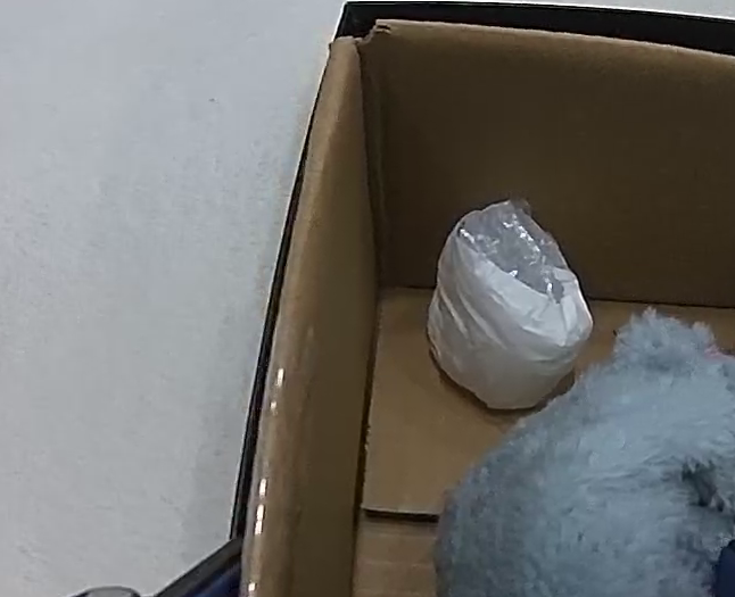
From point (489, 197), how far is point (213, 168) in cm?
12.9

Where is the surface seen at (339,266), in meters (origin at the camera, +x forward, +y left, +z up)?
(0.172, 0.006, 0.006)

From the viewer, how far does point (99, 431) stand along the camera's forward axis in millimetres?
252

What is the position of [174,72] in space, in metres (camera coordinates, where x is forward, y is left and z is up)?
(0.339, 0.081, 0.093)

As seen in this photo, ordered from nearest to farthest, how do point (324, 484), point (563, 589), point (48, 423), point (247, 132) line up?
point (563, 589)
point (324, 484)
point (48, 423)
point (247, 132)

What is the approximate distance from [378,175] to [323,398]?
0.073 m

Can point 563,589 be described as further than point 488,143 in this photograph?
No

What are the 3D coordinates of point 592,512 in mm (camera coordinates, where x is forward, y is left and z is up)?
(143, -39, -38)

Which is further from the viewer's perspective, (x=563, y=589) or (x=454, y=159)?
(x=454, y=159)

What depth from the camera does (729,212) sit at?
0.206m

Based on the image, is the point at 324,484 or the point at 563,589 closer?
the point at 563,589

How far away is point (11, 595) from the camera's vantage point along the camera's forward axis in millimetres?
225

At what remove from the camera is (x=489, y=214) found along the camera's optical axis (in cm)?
21.2

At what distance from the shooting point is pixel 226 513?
234mm

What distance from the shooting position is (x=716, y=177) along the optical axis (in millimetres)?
198

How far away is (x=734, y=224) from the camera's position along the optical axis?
21.0 centimetres

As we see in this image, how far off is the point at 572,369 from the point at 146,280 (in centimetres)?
14.5

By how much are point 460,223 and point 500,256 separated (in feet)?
0.041

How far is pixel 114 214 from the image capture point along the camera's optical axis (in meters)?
0.299

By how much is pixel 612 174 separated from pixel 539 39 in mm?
43

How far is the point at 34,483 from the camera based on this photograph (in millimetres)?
244

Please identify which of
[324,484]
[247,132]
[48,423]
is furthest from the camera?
[247,132]

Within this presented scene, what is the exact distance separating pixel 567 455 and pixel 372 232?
0.088 meters
